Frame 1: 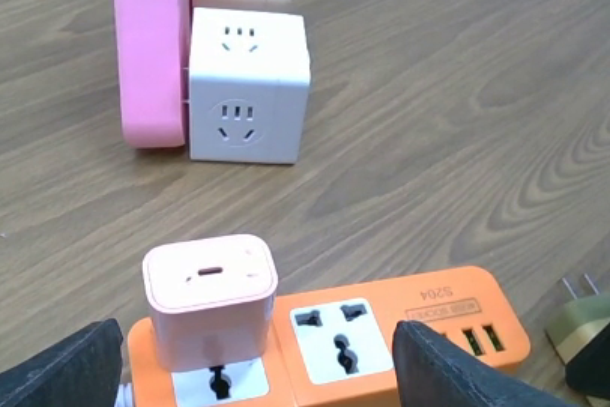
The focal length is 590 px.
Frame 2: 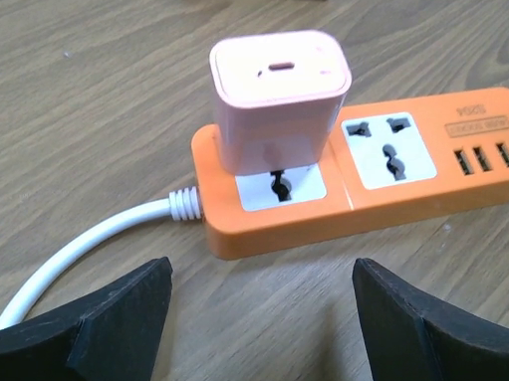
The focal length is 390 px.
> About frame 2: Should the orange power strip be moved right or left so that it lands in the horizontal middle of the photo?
left
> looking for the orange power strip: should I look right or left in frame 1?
right
